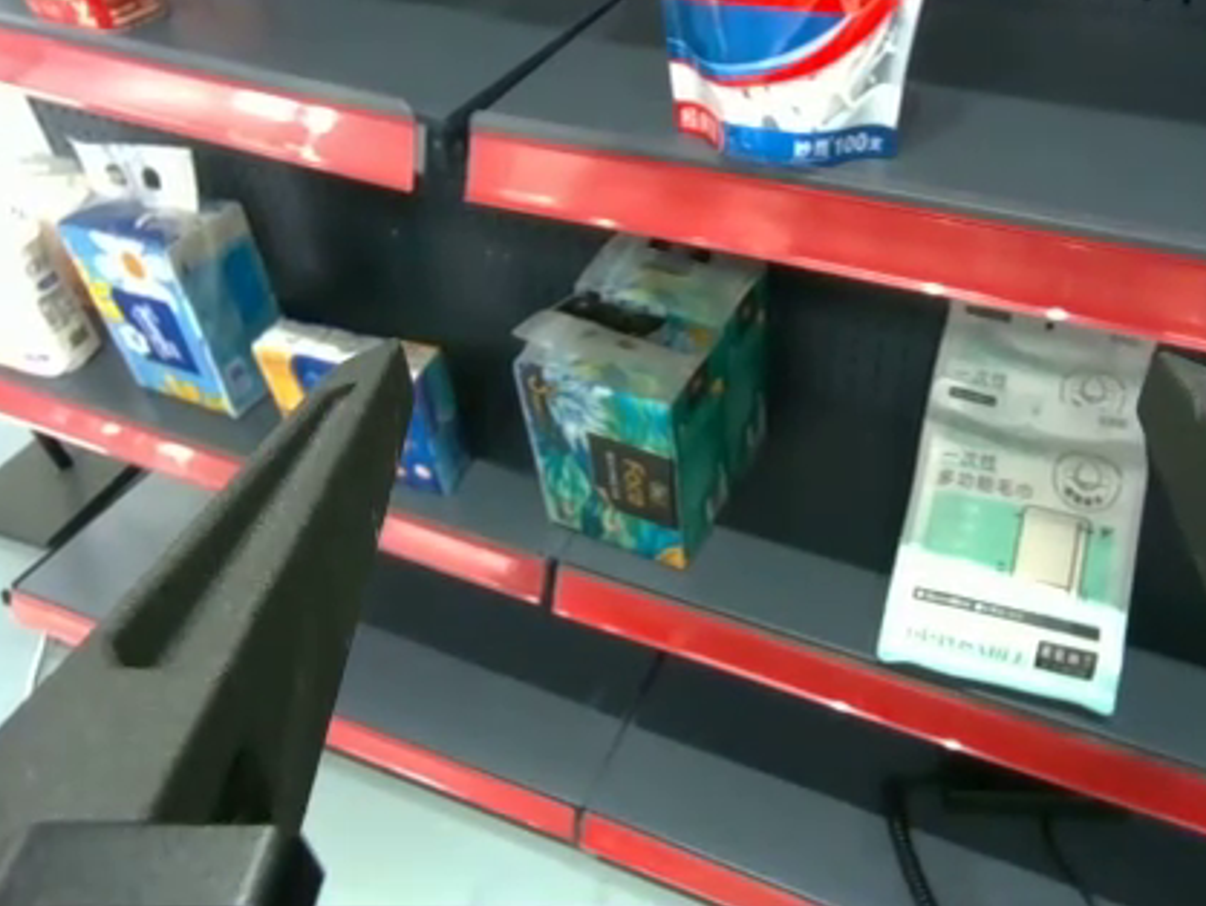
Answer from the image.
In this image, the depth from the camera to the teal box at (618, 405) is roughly 66.0 cm.
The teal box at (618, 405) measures 14.6 cm across.
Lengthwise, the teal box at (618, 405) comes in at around 21.4 cm.
